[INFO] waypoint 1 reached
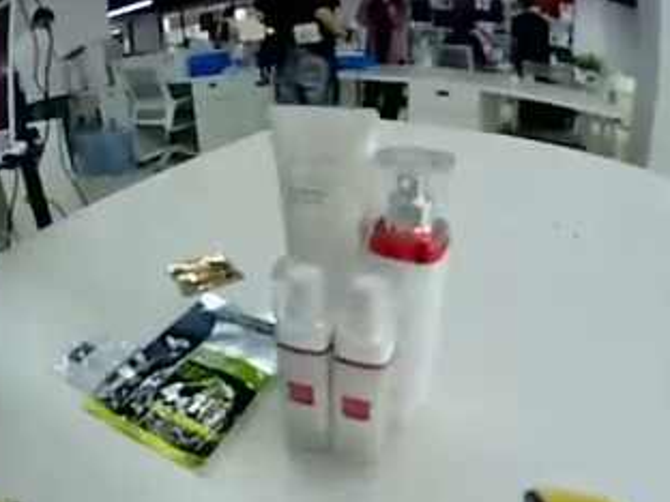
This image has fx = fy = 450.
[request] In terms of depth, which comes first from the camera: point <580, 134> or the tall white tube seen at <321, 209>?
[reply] the tall white tube seen at <321, 209>
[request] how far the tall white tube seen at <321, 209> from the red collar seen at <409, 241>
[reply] about 1.9 in
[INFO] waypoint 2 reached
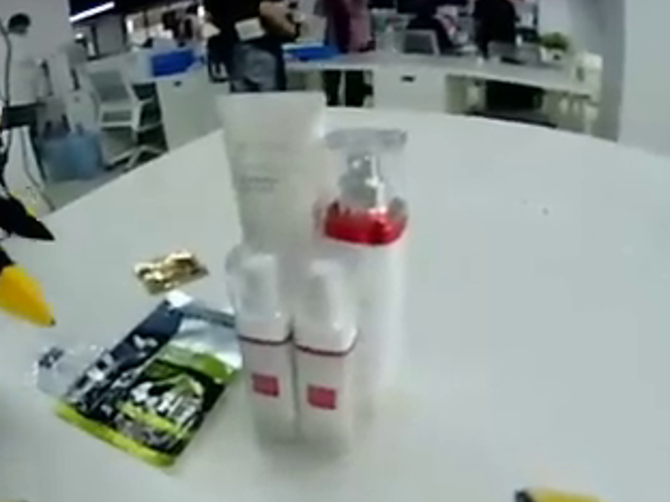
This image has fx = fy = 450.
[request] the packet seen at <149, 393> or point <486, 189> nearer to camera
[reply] the packet seen at <149, 393>
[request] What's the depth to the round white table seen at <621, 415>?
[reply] about 9.8 in
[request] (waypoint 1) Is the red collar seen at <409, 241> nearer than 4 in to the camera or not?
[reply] no
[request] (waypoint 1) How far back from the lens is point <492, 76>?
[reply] about 116.1 in
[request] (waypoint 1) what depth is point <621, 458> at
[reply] about 9.1 in
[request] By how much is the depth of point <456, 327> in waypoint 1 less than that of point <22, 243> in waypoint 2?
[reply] 6.7 in
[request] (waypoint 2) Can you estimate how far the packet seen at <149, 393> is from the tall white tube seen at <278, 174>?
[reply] about 7.0 in
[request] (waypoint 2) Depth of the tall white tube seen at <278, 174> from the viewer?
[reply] about 8.8 in
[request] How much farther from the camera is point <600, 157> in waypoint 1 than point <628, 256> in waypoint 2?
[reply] 19.9 in
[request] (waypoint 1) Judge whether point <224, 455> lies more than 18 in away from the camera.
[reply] no
